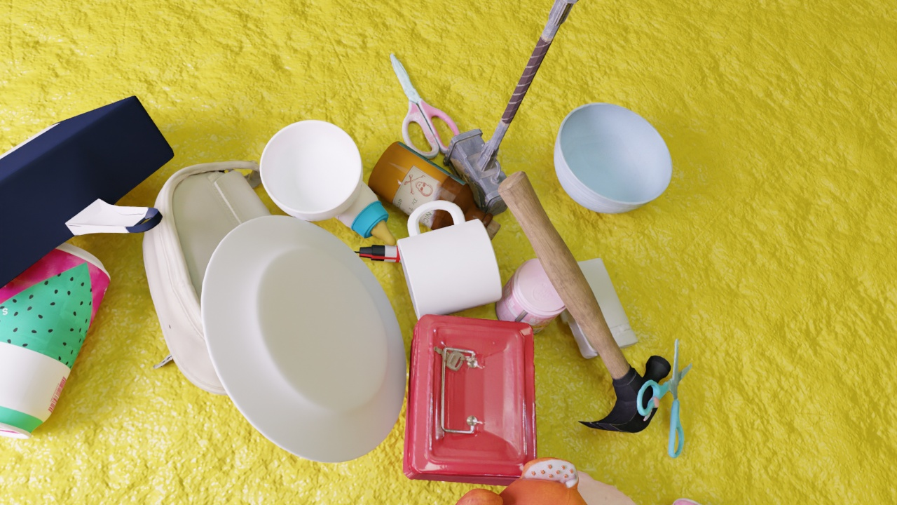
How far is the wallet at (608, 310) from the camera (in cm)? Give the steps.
Opposite edges: (581, 261), (620, 347)
Actual size parallel to the image plane ≈ 11.1 cm
Size in pixels = sqrt((620 - 581)^2 + (347 - 261)^2) = 94 px
Focal length ≈ 640 px
Depth = focal length * actual size / size in pixels = 640 * 11.1 / 94 = 75.6 cm
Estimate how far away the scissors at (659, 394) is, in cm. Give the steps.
Opposite edges: (678, 342), (668, 454)
Actual size parallel to the image plane ≈ 12.4 cm
Size in pixels = sqrt((678 - 668)^2 + (454 - 342)^2) = 112 px
Depth = focal length * actual size / size in pixels = 640 * 12.4 / 112 = 70.9 cm
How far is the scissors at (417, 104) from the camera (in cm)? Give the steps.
Opposite edges: (390, 55), (459, 132)
Actual size parallel to the image plane ≈ 13.6 cm
Size in pixels = sqrt((459 - 390)^2 + (132 - 55)^2) = 103 px
Depth = focal length * actual size / size in pixels = 640 * 13.6 / 103 = 84.5 cm
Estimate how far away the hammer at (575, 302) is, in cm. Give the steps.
Opposite edges: (523, 171), (616, 430)
Actual size parallel to the image plane ≈ 28.4 cm
Size in pixels = sqrt((616 - 523)^2 + (430 - 171)^2) = 275 px
Depth = focal length * actual size / size in pixels = 640 * 28.4 / 275 = 66.1 cm
